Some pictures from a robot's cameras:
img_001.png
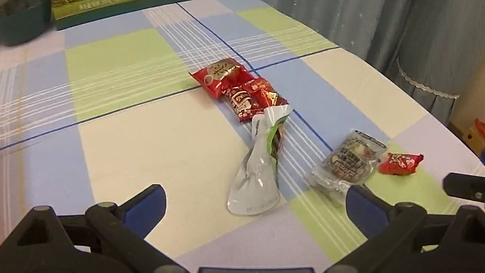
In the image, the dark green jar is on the left.
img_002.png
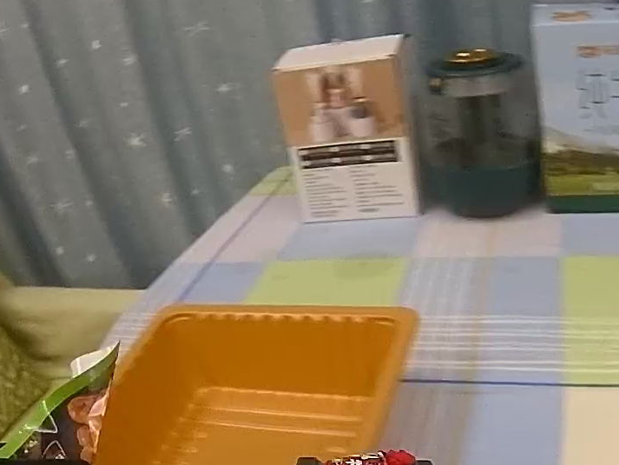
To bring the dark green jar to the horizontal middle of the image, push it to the left.
